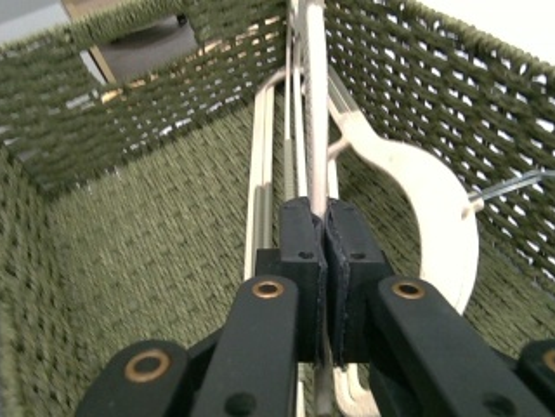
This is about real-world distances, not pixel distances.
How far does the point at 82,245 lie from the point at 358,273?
257 millimetres

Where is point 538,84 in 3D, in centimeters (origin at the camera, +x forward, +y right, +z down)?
(16.1, 11.3, -5.4)

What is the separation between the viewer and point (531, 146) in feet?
0.586

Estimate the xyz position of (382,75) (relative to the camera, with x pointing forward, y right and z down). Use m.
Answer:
(0.250, 0.070, -0.089)

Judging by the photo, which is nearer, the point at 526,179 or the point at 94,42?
the point at 526,179

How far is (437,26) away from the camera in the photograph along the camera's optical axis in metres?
0.190

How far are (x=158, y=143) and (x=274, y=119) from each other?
4.12 inches

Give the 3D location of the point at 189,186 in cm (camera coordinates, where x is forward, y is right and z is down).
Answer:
(29.7, -6.9, -1.7)

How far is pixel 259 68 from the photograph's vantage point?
33.9 cm

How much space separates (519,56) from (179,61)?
233 mm

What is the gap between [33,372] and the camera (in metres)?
0.170

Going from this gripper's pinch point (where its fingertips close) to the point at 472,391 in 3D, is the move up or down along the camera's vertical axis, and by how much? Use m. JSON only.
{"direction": "down", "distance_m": 0.018}

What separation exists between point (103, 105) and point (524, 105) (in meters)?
0.274

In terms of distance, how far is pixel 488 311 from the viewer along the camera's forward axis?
0.212 meters

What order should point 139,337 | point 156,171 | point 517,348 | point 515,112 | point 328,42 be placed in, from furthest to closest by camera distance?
point 156,171
point 328,42
point 139,337
point 517,348
point 515,112

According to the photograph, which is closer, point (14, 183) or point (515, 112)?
point (515, 112)

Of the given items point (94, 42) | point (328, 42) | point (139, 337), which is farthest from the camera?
point (328, 42)

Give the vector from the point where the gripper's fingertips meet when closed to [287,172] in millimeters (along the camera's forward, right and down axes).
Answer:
(173, -3, -33)

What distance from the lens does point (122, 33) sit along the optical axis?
0.262 m

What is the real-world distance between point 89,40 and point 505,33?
377 mm

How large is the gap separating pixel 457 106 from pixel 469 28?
0.042 metres

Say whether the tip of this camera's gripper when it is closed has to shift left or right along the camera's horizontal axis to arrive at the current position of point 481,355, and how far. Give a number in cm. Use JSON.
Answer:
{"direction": "right", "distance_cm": 2.0}

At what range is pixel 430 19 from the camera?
193 mm

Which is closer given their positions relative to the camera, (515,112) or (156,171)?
(515,112)

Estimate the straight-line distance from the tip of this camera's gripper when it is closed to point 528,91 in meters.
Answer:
0.129

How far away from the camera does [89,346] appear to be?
230 mm

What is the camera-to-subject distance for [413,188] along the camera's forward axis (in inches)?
7.24
